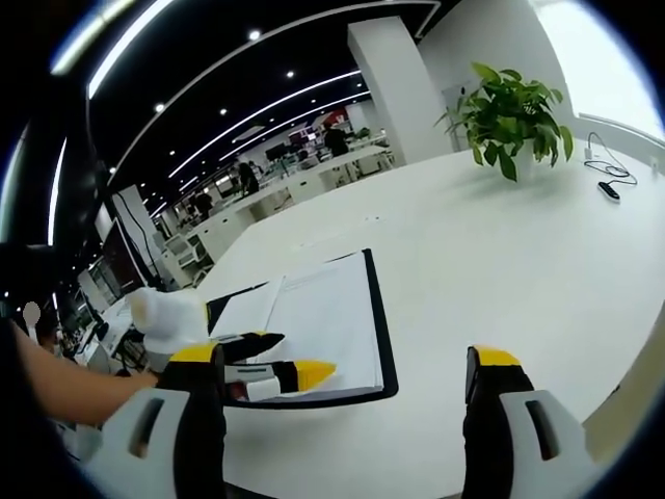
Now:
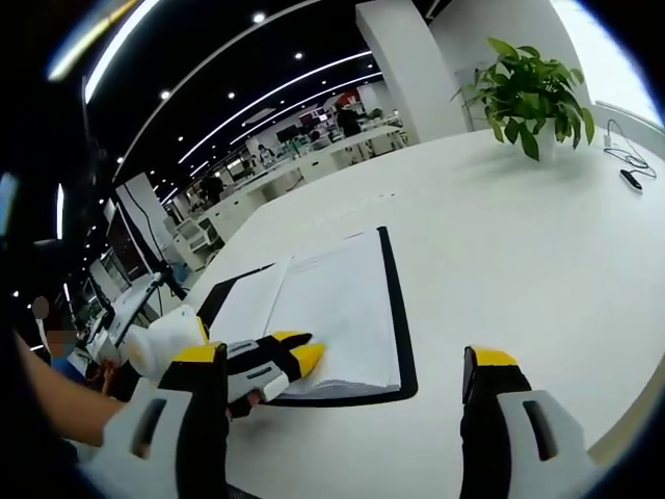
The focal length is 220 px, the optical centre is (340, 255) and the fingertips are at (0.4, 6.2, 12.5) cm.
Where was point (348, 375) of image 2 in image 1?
[336, 379]
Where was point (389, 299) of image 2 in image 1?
[372, 313]
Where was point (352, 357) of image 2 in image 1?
[341, 364]
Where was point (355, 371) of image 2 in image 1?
[343, 376]
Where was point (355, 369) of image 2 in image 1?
[343, 374]
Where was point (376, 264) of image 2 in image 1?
[361, 284]
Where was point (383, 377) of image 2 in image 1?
[368, 380]
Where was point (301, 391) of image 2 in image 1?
[292, 395]
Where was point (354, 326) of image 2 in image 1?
[342, 338]
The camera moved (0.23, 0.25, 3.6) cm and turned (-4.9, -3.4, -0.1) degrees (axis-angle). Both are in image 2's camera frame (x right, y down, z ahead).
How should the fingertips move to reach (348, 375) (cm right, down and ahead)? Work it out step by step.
Match in image 1: (336, 379)
Lens distortion: too large to triangulate
Estimated depth ≈ 19.4 cm
Right of the camera ≈ 0.7 cm
Down from the camera ≈ 11.9 cm
Offset = (right, down, depth) - fingertips = (0.7, 11.9, 19.4) - (0.4, 6.2, 12.5) = (0.3, 5.7, 6.9) cm
If I closed now, would that point be between the fingertips? no
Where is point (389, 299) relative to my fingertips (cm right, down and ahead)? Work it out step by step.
Match in image 1: (372, 313)
Lens distortion: small
With the camera's turn undone = (372, 313) rotated by (4.9, 3.4, 0.1) degrees = (385, 294)
Disparity in y = 294 - 299 = -5 px, too small to triangulate
Estimated depth ≈ 26.3 cm
Right of the camera ≈ 6.0 cm
Down from the camera ≈ 5.5 cm
Offset = (right, down, depth) - fingertips = (6.0, 5.5, 26.3) - (0.4, 6.2, 12.5) = (5.6, -0.7, 13.8) cm
If I closed now, would that point be between the fingertips? no
